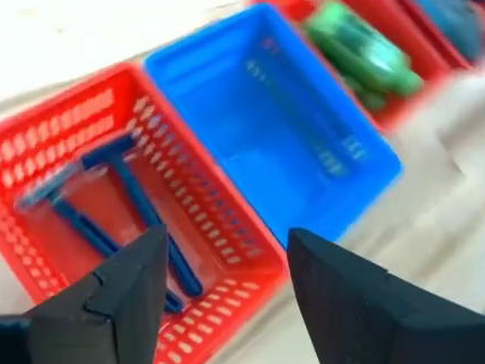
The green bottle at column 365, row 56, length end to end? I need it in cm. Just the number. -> 12.2
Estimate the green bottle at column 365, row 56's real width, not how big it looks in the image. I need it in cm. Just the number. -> 4.8
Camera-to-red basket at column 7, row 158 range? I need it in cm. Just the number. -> 21.0
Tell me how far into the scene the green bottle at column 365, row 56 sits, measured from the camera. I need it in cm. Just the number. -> 33.3
